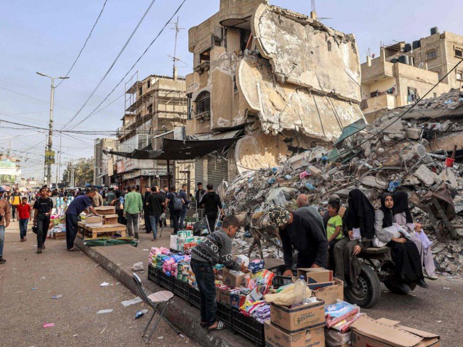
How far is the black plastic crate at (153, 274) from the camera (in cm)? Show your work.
Endpoints: (149, 264), (158, 284)
Actual size ≈ 39.4 cm
Size in the image = √((158 - 149)² + (284 - 264)²) = 22 px
Focal length ≈ 330 px
Depth = focal length · actual size / size in the image = 330 · 39.4 / 22 = 591.0 cm
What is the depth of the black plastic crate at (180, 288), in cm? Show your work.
Endpoints: (171, 278), (190, 298)
Actual size ≈ 40.1 cm
Size in the image = √((190 - 171)² + (298 - 278)²) = 28 px
Depth = focal length · actual size / size in the image = 330 · 40.1 / 28 = 472.6 cm
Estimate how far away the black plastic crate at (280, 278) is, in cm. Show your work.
Endpoints: (272, 281), (296, 273)
Actual size ≈ 33.6 cm
Size in the image = √((296 - 272)² + (281 - 273)²) = 25 px
Depth = focal length · actual size / size in the image = 330 · 33.6 / 25 = 443.5 cm
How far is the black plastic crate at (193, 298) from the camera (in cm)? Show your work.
Endpoints: (193, 287), (195, 306)
Actual size ≈ 26.1 cm
Size in the image = √((195 - 193)² + (306 - 287)²) = 19 px
Depth = focal length · actual size / size in the image = 330 · 26.1 / 19 = 453.3 cm
